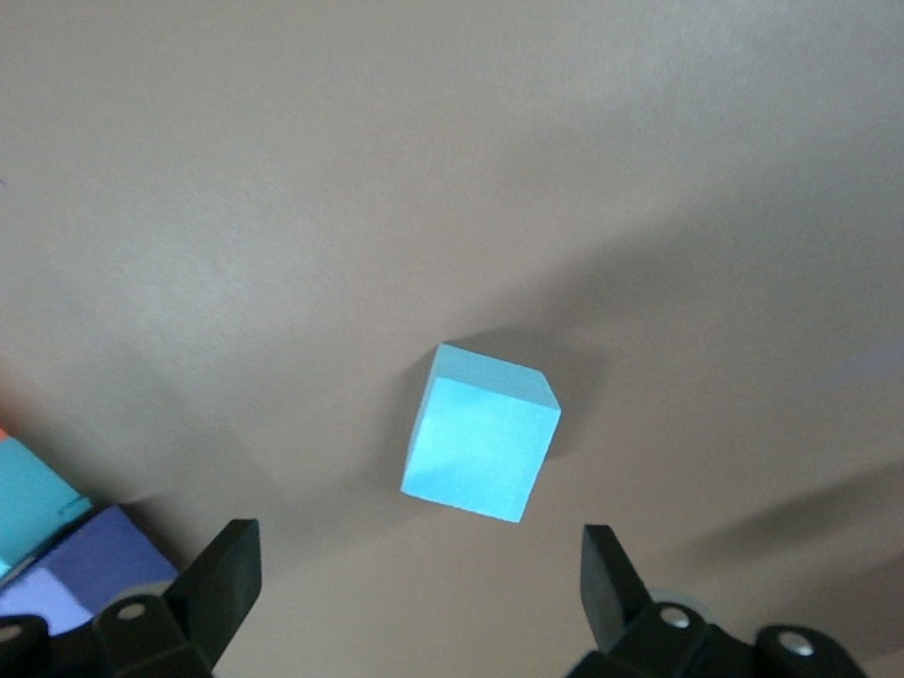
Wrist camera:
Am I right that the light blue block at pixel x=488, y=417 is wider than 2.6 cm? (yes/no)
Yes.
